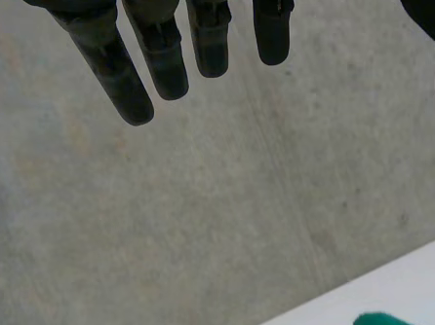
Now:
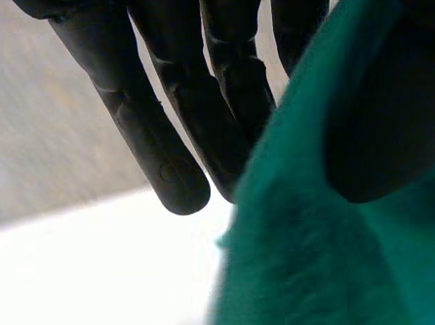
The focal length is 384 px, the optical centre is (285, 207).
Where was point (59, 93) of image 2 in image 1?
[140, 288]
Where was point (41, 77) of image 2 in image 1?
[127, 279]
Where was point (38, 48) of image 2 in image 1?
[125, 259]
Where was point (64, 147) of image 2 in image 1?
out of view
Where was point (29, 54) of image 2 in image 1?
[119, 265]
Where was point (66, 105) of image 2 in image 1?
[146, 295]
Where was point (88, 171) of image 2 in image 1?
out of view
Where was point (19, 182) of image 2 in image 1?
out of view
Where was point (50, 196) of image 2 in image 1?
out of view
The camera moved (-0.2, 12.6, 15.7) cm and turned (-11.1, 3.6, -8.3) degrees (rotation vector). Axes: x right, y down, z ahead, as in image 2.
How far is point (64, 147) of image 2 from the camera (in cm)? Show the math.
In image 1: out of view, so can't triangulate
Depth by eye ≈ 53.6 cm
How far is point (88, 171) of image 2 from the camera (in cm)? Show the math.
In image 1: out of view, so can't triangulate
Depth by eye ≈ 55.4 cm
